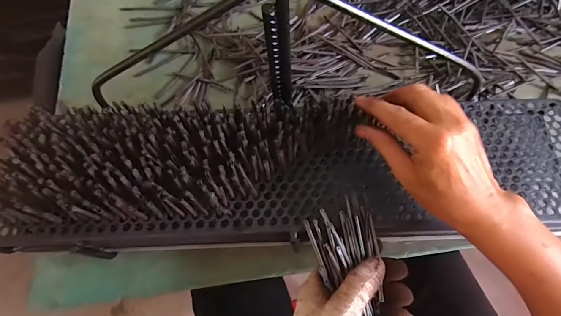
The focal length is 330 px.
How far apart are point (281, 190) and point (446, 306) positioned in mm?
271

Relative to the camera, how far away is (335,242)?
0.30 m

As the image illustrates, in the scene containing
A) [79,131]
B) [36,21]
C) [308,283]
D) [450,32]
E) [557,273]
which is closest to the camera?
[557,273]

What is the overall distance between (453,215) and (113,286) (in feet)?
1.16

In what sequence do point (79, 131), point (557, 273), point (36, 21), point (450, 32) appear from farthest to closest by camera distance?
point (36, 21)
point (450, 32)
point (79, 131)
point (557, 273)

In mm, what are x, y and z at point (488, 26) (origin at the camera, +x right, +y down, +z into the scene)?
(312, -196, 482)

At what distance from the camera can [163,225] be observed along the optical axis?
12.67 inches

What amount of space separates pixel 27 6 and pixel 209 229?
1060 mm

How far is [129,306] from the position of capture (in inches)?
35.90

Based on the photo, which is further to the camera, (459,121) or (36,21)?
(36,21)

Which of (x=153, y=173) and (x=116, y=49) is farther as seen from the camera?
(x=116, y=49)

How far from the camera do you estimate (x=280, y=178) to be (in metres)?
0.34

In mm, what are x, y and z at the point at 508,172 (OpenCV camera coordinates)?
(234, 15, 327)

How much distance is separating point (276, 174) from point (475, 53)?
0.35 m

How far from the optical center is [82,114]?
0.35m

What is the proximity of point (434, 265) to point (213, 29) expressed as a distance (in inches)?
18.24

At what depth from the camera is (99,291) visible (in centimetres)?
37.2

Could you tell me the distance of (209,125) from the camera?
0.33 m

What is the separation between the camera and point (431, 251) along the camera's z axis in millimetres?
381

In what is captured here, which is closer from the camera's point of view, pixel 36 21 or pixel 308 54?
pixel 308 54

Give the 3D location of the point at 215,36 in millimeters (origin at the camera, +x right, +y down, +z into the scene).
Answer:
(-96, -180, 503)

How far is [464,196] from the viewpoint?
24.1 cm

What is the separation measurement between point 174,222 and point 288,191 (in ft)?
0.37
